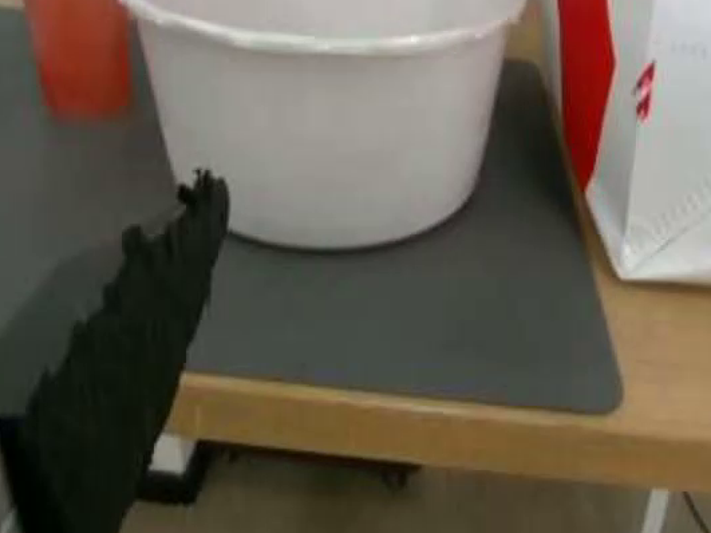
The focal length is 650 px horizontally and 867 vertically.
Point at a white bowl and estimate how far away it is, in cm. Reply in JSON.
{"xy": [324, 66], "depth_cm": 28.9}
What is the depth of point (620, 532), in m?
1.255
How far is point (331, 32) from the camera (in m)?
0.477
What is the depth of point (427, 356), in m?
0.290
